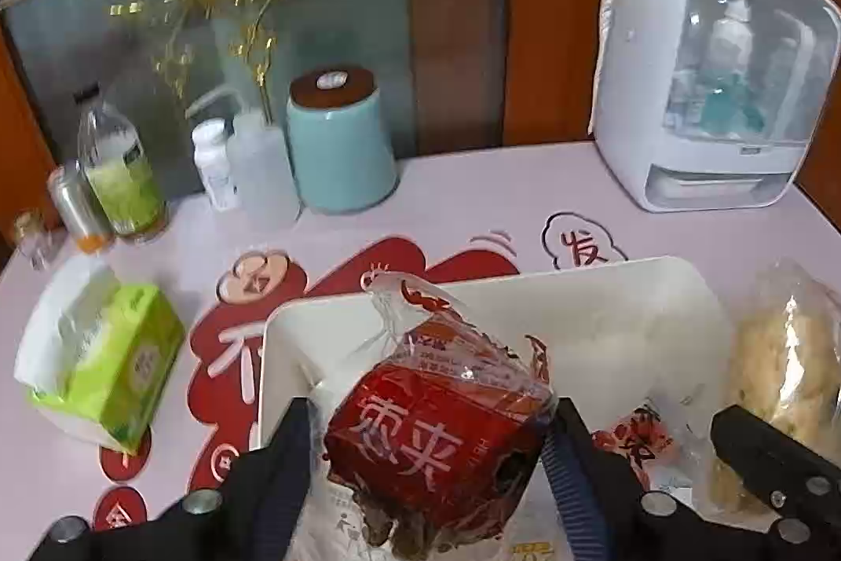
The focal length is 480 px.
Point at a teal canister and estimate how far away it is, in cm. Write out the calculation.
Pixel: (339, 143)
Edges: (292, 151), (385, 129)
Span in the image = sqrt((385 - 292)^2 + (151 - 129)^2) = 96 px
Physical span: about 9.7 cm
Depth = focal length * physical span / span in the image = 480 * 9.7 / 96 = 48.5 cm
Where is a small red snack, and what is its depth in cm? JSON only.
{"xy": [435, 441], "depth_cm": 9.4}
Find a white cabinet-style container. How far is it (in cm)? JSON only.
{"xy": [718, 47], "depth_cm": 38.0}
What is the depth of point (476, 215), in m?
0.51
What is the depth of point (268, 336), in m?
0.30
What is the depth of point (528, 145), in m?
0.60
